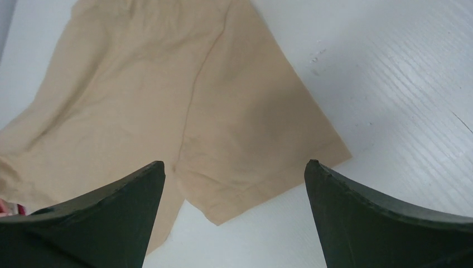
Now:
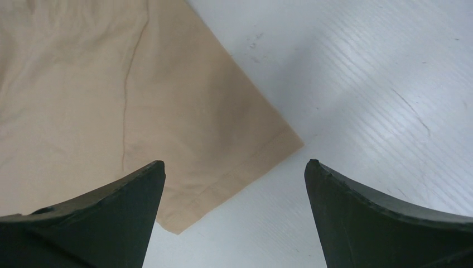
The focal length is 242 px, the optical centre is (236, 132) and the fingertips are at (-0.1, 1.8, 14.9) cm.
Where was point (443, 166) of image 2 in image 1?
out of view
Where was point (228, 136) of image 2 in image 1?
[280, 140]
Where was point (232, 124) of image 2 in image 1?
[285, 129]
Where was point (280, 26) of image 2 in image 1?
[343, 44]
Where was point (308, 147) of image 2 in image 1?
[356, 159]
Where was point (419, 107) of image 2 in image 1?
out of view
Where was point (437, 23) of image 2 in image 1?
out of view
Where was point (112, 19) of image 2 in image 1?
[193, 28]
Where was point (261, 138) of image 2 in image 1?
[310, 145]
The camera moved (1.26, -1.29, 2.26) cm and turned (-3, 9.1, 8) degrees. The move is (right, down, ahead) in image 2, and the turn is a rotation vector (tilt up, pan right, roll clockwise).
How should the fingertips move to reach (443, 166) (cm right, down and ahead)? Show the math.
In image 1: out of view, so can't triangulate
Depth by eye ~ 18.5 cm
Right of the camera ~ 16.2 cm
Down from the camera ~ 2.7 cm
Offset = (right, down, depth) - fingertips = (16.2, 2.7, 18.5) - (-0.1, 1.8, 14.9) = (16.3, 0.9, 3.6) cm
Between the fingers? no
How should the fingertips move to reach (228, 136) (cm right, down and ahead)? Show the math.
In image 1: (280, 140)
Lens distortion: small
Corrected for the turn = (280, 140) rotated by (3, -9.1, -8) degrees = (241, 124)
Parallax in x = 241 - 228 = 13 px
Pixels from centre = 241 - 236 = 5 px
Depth = (focal length * move right - pixels from centre * move ahead) / parallax = (242 * 1.26 - 5 * 2.26) / 13 = (304.92 - 11.3) / 13 = 293.62 / 13 = 22.6 cm
Right of the camera = (x - centre x) * depth / focal length = (228 - 236) * 22.6 / 242 = -0.7 cm
Down from the camera = (y - centre y) * depth / focal length = (136 - 132) * 22.6 / 242 = 0.4 cm
Offset = (right, down, depth) - fingertips = (-0.7, 0.4, 22.6) - (-0.1, 1.8, 14.9) = (-0.6, -1.4, 7.7) cm
Between the fingers? no
